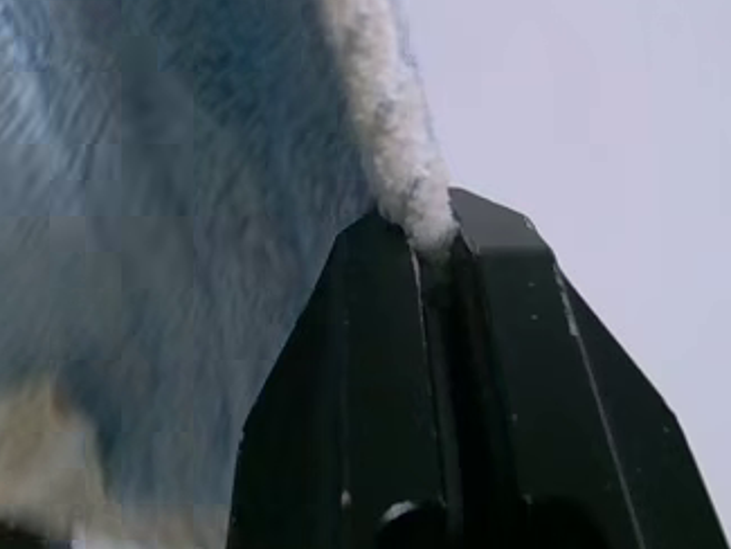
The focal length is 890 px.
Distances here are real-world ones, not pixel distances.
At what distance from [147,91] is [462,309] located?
53 millimetres

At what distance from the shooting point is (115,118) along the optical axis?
110 millimetres

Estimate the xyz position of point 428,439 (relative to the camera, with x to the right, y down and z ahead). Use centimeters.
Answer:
(0.4, 1.2, 6.5)

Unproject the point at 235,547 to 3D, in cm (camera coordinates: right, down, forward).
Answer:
(-0.9, 1.9, 6.3)

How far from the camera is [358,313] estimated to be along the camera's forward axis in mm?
71

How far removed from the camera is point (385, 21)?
7.7 centimetres

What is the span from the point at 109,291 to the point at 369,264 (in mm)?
55

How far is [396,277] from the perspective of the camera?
0.075 metres

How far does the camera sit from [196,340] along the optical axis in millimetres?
114

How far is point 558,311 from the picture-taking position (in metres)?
0.074

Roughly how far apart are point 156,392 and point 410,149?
0.190 feet

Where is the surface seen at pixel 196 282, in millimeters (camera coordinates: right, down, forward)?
(-21, 1, 112)

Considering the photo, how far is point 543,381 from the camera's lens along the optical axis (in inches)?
2.70

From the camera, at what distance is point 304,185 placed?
9.8 cm

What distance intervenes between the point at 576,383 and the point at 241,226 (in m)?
0.050

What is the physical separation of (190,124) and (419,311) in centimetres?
4.7

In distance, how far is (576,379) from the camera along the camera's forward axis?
0.070 m

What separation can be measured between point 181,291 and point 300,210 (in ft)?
0.076
